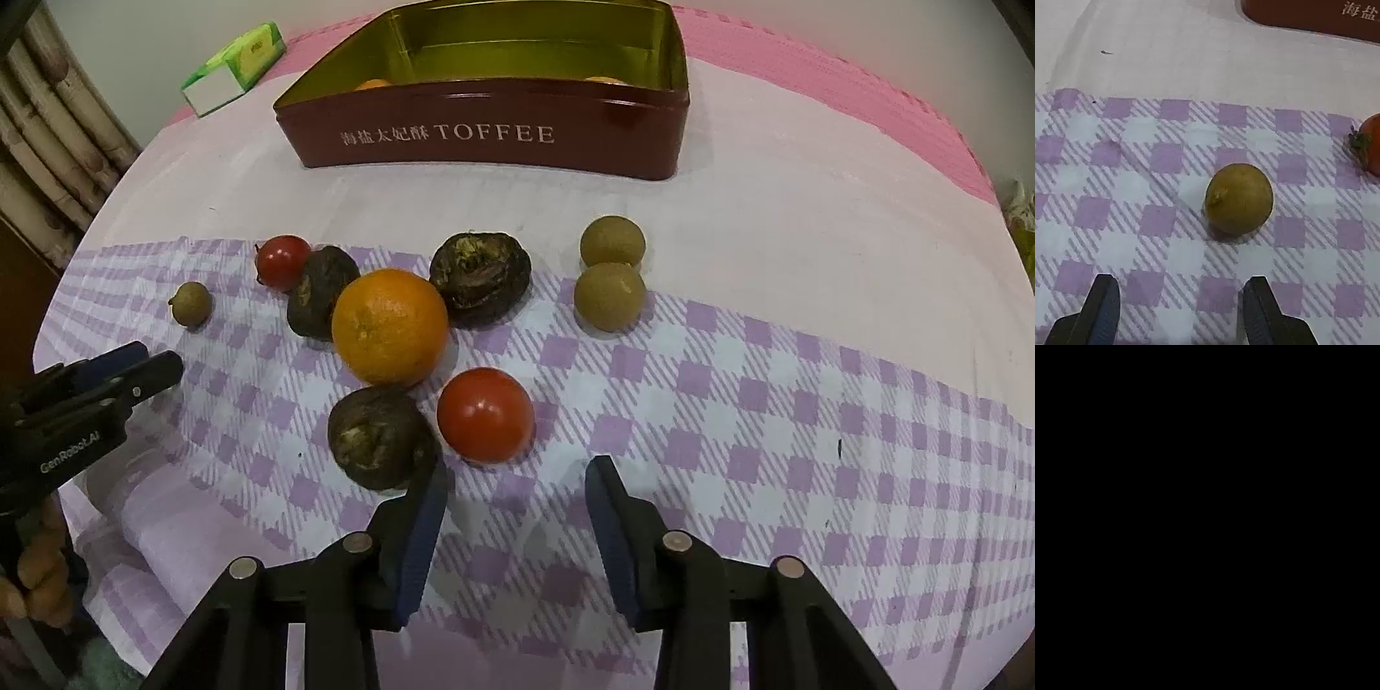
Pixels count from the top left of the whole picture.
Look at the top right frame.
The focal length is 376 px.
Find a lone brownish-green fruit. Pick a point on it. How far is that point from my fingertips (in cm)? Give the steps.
Where the fingertips would meet: pixel (1177, 284), depth: about 13.1 cm
Lone brownish-green fruit: pixel (1238, 199), depth: about 12.4 cm
Ahead = object depth - fingertip depth = 12.4 - 13.1 = -0.7 cm
Right of the fingertips: about 2.0 cm
Down from the fingertips: about -3.0 cm
Straight-line distance = sqrt(ahead^2 + right^2 + down^2) = sqrt((-0.7)^2 + 2.0^2 + (-3.0)^2) = 3.7 cm
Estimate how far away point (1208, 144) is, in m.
0.16
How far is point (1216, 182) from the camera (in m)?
0.13
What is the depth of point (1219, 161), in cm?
15.3
